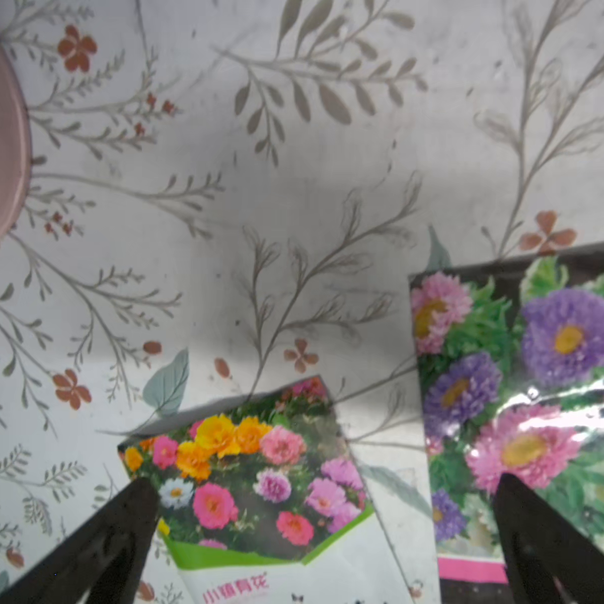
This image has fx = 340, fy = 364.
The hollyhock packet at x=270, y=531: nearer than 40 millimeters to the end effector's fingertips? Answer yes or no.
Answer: No
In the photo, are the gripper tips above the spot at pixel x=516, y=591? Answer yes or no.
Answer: Yes.
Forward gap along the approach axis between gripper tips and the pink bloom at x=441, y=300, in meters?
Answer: The pink bloom at x=441, y=300 is 0.037 meters ahead.
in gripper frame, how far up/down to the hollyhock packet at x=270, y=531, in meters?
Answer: It's 0.059 meters down.
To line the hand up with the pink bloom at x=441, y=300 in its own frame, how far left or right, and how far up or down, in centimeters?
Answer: It's 4.0 centimeters to the right and 3.8 centimeters up.
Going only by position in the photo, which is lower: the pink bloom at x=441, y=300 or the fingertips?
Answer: In the photo, the fingertips appear lower than the pink bloom at x=441, y=300.
